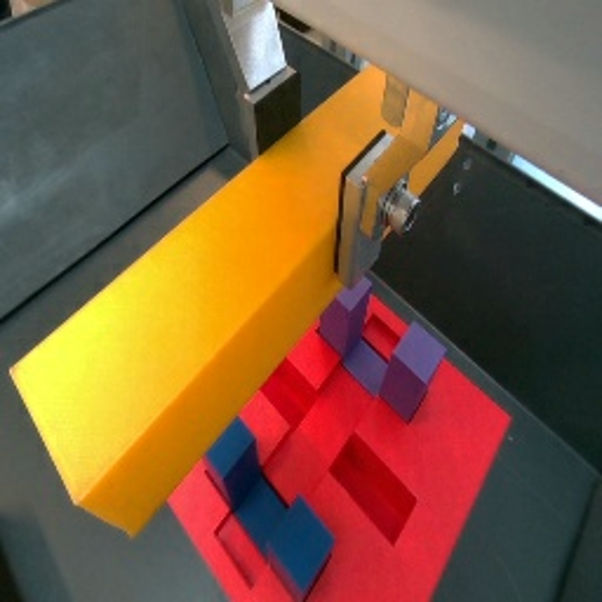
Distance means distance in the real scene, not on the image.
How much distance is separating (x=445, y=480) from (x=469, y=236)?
0.545 feet

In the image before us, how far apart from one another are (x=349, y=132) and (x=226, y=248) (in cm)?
6.0

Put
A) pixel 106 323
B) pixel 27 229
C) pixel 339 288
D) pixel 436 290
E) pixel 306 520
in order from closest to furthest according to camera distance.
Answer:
pixel 106 323 → pixel 339 288 → pixel 306 520 → pixel 436 290 → pixel 27 229

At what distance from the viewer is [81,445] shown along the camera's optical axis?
83 mm

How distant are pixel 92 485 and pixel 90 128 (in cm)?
47.4

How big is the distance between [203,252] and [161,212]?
0.42m

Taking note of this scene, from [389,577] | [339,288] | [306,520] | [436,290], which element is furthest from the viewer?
[436,290]

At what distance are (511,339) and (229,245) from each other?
13.20 inches

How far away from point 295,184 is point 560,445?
0.37 metres

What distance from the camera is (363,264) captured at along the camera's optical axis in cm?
12.5

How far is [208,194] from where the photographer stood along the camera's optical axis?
508 mm

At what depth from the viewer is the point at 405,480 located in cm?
28.7

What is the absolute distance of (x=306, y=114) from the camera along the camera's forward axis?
44.6 cm

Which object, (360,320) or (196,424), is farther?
(360,320)

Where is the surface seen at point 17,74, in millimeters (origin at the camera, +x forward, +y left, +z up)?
(420, 319, 197)

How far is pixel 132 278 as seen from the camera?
0.10 meters

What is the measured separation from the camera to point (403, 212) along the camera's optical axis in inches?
3.89

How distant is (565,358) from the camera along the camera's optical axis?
321 mm

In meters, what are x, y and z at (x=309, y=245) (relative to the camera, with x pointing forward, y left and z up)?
(0.111, -0.005, 0.013)

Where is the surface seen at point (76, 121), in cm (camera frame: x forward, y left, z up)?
(44.9, 26.9, 16.6)

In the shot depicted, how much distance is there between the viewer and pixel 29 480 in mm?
338

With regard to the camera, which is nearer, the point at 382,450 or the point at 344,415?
the point at 382,450

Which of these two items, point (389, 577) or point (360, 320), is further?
point (360, 320)
